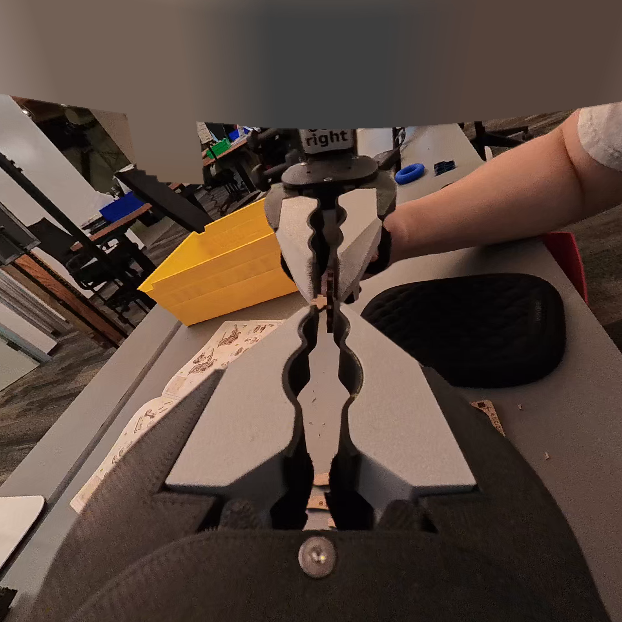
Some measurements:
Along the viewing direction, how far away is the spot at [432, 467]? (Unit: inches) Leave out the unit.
2.5
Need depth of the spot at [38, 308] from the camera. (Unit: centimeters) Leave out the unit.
414.8
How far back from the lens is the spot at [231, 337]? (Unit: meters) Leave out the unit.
0.486
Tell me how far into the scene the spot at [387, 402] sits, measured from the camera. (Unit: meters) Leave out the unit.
0.081
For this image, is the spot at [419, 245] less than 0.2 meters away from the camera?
no
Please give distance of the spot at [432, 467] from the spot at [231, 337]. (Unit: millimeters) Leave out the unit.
447
